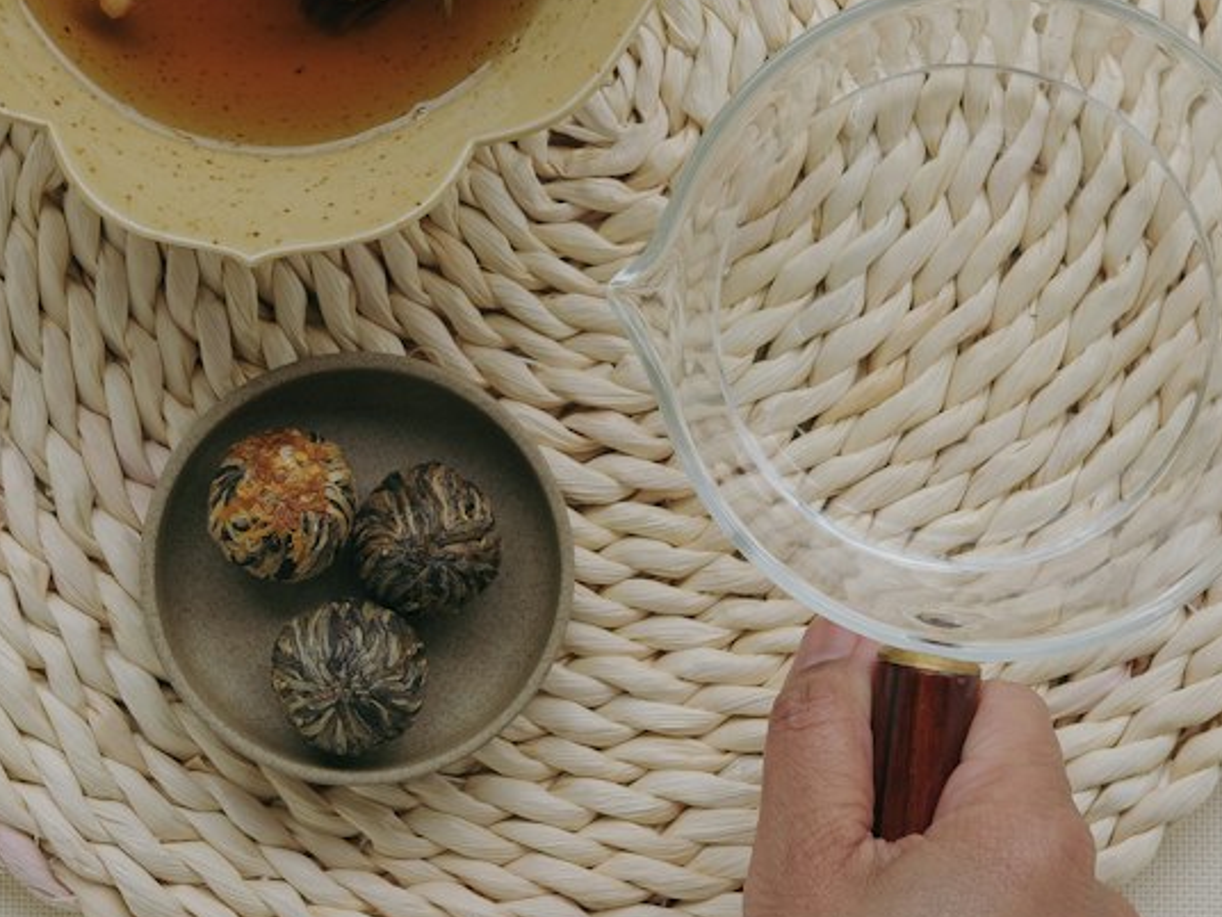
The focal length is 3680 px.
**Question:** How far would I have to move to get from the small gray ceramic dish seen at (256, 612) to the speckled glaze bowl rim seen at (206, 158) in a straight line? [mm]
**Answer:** 96

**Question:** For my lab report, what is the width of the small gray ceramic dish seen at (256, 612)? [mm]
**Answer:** 87

